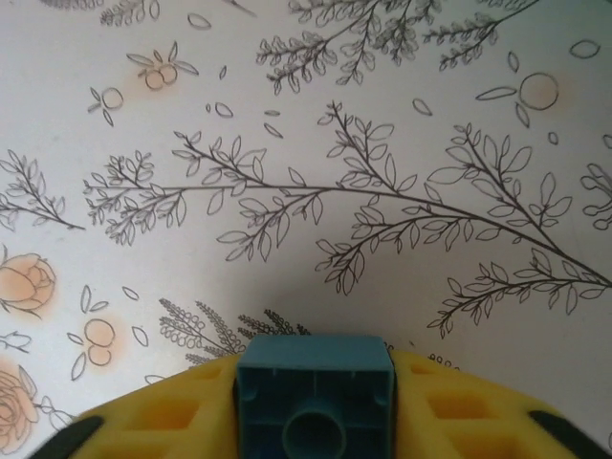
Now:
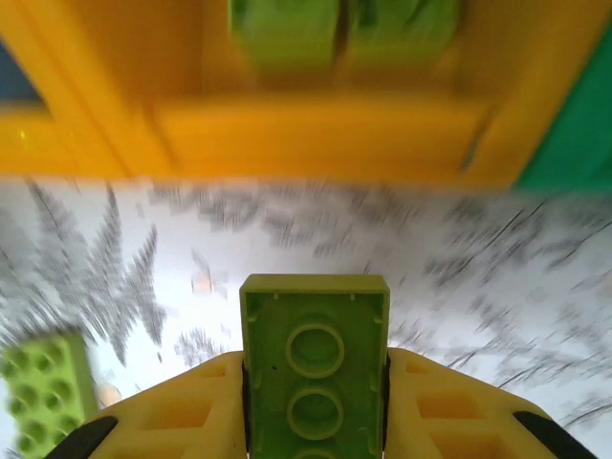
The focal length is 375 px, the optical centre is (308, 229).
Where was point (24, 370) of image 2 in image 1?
out of view
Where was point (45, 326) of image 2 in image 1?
out of view
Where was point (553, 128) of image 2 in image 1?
out of view
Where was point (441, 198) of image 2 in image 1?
out of view
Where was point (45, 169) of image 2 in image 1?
out of view
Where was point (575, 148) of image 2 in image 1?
out of view
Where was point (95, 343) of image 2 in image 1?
out of view
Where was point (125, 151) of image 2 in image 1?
out of view
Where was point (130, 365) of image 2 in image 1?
out of view
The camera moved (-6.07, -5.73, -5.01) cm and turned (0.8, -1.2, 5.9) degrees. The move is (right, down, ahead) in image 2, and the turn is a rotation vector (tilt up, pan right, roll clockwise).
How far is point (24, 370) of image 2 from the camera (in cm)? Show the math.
Match in image 1: out of view, so can't triangulate
Depth by eye ≈ 15.5 cm
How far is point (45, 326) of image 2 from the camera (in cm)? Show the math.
Match in image 1: out of view, so can't triangulate
Depth by eye ≈ 16.4 cm
